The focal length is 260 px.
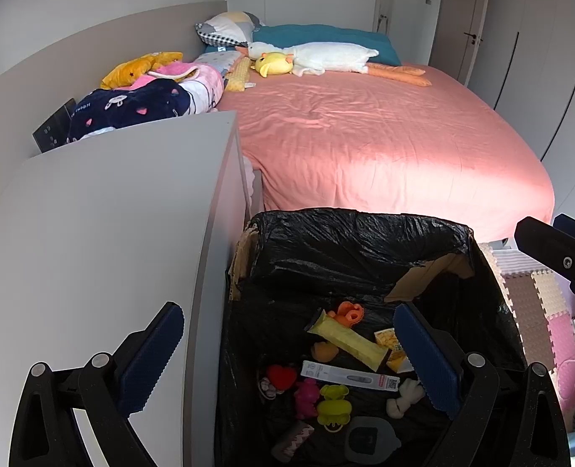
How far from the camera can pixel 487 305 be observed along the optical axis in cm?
24.7

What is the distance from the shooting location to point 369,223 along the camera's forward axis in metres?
0.323

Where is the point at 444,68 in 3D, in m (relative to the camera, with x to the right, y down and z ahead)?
(1.727, -1.848, 2.048)

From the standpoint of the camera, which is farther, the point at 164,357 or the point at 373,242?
the point at 373,242

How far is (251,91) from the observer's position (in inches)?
40.76

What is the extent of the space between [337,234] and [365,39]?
1715 millimetres

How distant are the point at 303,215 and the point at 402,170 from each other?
587mm

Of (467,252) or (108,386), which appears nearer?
(108,386)

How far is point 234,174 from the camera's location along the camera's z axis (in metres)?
0.324

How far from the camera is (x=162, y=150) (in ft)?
0.896

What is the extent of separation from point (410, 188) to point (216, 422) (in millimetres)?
839

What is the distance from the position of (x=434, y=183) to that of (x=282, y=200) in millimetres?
524

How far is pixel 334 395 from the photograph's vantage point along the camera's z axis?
1.139ft

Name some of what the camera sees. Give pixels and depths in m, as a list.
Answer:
- pink bed [373,139]: 0.804 m
- green toy [333,405]: 0.327 m
- white toothpaste box [350,376]: 0.357 m
- black trash bag [356,240]: 0.331 m
- white cabinet [100,244]: 0.189 m
- yellow wrapper [347,340]: 0.378 m

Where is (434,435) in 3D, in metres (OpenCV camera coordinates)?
(0.237, 0.325, 0.270)

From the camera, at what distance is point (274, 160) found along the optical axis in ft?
2.438

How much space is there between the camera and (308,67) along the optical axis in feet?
3.965

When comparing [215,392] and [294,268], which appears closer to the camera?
[215,392]
